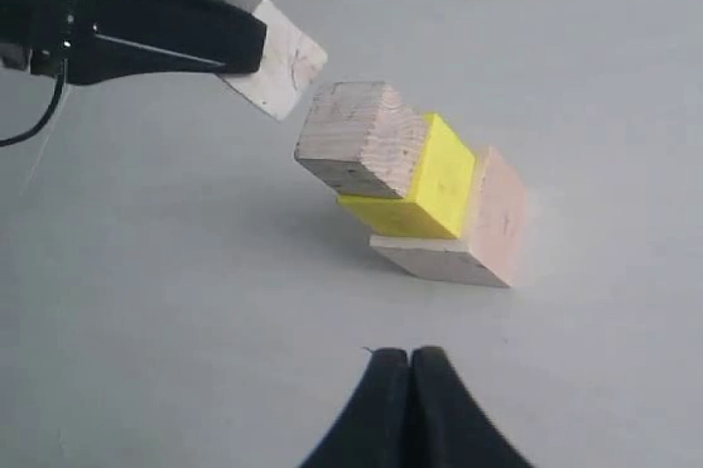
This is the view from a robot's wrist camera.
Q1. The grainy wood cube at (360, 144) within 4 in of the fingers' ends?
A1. nope

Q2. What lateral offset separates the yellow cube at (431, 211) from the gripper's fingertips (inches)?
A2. 0.7 in to the right

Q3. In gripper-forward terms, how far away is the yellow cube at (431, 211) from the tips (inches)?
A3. about 9.8 in

